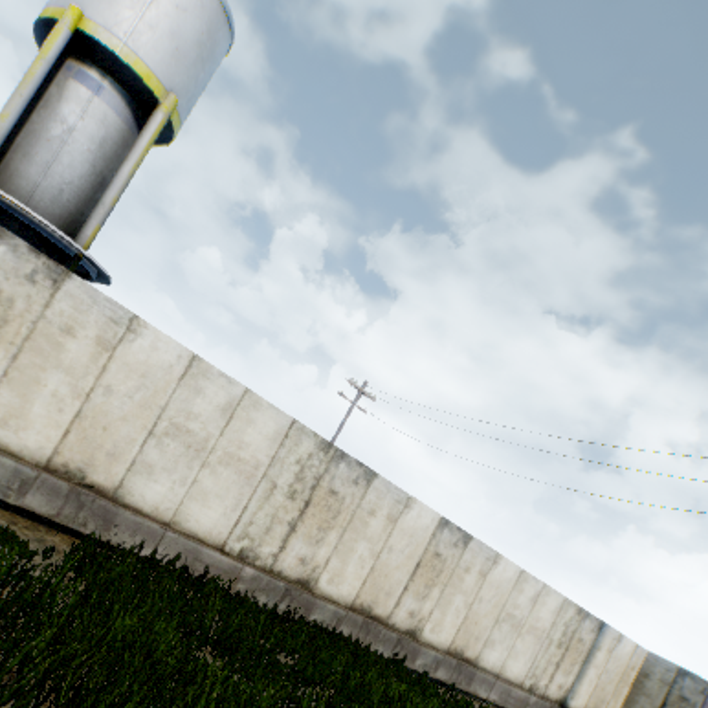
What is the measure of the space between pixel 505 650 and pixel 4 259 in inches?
603

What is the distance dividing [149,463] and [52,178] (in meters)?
8.41

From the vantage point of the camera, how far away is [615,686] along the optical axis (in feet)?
62.8

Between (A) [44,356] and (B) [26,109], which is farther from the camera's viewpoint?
(B) [26,109]

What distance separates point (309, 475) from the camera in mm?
11773

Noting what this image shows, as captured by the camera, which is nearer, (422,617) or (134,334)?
(134,334)

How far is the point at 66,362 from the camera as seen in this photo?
906 centimetres

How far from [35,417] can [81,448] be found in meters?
0.87

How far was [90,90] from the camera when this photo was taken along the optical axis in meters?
14.8

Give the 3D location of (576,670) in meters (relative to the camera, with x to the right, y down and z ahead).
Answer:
(6.93, 9.97, 17.81)

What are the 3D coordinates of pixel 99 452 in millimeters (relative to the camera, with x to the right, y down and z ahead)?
(-4303, 1686, 9393)

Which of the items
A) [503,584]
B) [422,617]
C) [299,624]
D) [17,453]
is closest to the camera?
[17,453]

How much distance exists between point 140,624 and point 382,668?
23.1ft

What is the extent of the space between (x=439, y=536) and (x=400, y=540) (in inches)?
47.1

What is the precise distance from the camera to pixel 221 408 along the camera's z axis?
34.8 feet

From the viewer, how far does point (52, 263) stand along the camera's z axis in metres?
8.90

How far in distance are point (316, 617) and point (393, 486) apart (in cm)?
334

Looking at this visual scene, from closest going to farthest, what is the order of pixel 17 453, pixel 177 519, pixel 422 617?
pixel 17 453 < pixel 177 519 < pixel 422 617

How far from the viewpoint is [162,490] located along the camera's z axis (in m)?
10.0

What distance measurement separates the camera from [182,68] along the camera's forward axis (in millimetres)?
15921

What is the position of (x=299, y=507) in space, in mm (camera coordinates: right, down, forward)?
(-1139, 3209, 11695)

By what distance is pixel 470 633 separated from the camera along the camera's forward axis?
14.9 m

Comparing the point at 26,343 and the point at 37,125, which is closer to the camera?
the point at 26,343
